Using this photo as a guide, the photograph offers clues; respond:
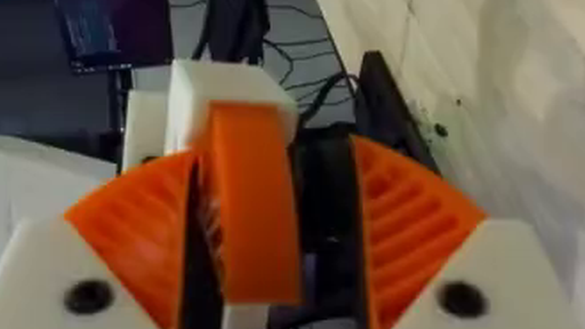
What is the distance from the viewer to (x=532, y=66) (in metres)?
0.305

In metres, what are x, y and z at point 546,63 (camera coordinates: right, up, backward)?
(0.113, 0.046, -0.294)

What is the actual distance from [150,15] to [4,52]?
1.252 meters

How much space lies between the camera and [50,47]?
299.1 cm

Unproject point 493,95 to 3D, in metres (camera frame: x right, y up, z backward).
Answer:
(0.104, 0.036, -0.342)

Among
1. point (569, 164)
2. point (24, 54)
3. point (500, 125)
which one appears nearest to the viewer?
point (569, 164)

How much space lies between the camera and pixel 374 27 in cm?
49.5

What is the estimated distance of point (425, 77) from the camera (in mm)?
418

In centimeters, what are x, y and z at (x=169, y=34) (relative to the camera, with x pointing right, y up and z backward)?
(-40.6, 43.0, -211.0)

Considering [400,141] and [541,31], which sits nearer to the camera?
[541,31]

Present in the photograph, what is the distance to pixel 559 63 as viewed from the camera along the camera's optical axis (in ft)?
0.937

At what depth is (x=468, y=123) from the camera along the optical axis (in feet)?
1.224

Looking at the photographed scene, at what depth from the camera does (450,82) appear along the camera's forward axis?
386 mm

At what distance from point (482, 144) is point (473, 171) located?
20 millimetres

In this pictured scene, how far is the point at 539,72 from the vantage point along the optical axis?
300 millimetres

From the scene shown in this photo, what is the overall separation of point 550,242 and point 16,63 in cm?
299.7

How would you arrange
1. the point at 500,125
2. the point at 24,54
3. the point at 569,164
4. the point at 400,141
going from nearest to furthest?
the point at 569,164
the point at 500,125
the point at 400,141
the point at 24,54

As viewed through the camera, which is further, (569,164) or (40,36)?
(40,36)

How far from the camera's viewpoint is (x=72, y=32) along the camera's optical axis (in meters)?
2.034

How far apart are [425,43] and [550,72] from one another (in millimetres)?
127

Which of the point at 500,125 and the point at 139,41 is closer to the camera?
the point at 500,125

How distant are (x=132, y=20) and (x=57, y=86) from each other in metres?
1.029

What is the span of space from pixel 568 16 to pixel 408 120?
18.1 cm
